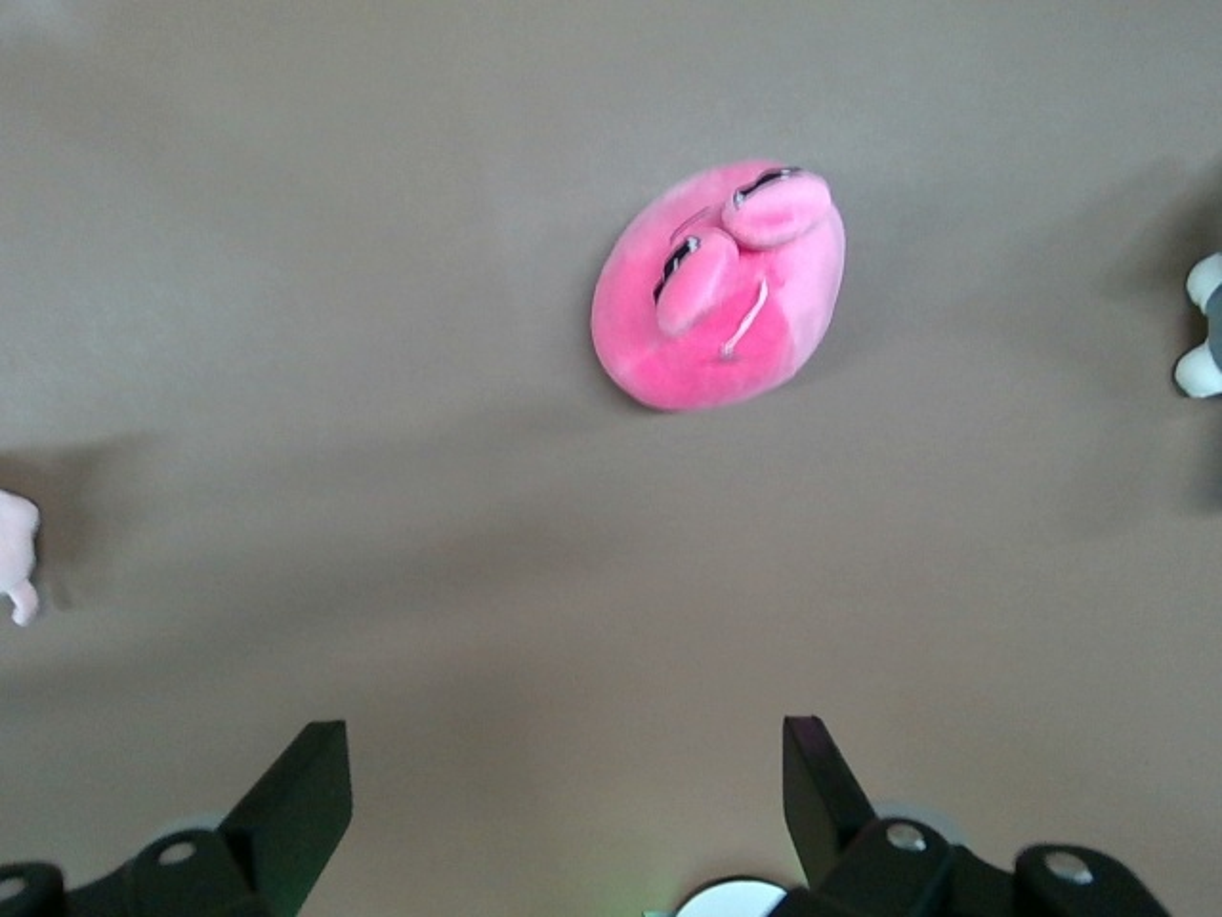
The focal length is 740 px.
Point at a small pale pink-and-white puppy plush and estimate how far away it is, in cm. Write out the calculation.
Pixel: (20, 514)
Endpoints: (20, 497), (20, 623)
Size in the image = 623 - 497 = 126 px
Physical size: about 10.7 cm
Distance = focal length * physical size / size in the image = 740 * 10.7 / 126 = 62.8 cm
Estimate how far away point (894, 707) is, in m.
0.67
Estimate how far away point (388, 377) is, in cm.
60.6
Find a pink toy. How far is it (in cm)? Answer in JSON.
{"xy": [718, 285], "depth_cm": 42.8}
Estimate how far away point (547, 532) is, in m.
0.64
